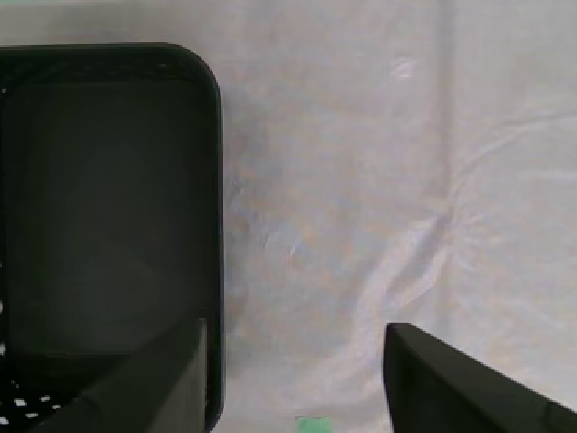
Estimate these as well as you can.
Input: What is the depth value of point (284, 218)?
A) 18.1 centimetres
B) 33.9 centimetres
C) 9.6 centimetres
Output: B)
Input: How far back from the lens is point (46, 33)?
A) 20.5 centimetres
B) 33.0 centimetres
Output: B)
Input: What's the camera's distance to point (576, 322)?
A) 8.7 centimetres
B) 17.4 centimetres
C) 69.4 centimetres
D) 34.8 centimetres
Output: D)
Input: How far away does point (530, 231) sit from the point where this was shot?
A) 53.4 centimetres
B) 129.4 centimetres
C) 34.3 centimetres
D) 83.1 centimetres
Output: C)
